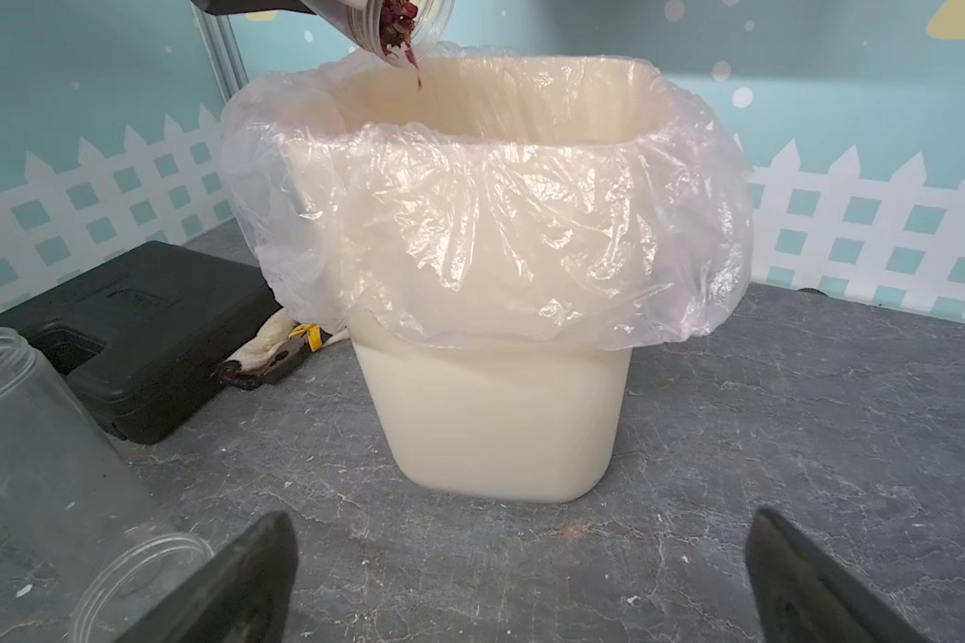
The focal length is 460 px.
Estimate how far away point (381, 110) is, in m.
0.33
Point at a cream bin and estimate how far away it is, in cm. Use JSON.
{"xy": [494, 414], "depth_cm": 28.5}
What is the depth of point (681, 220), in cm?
18.6
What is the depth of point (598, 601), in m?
0.30
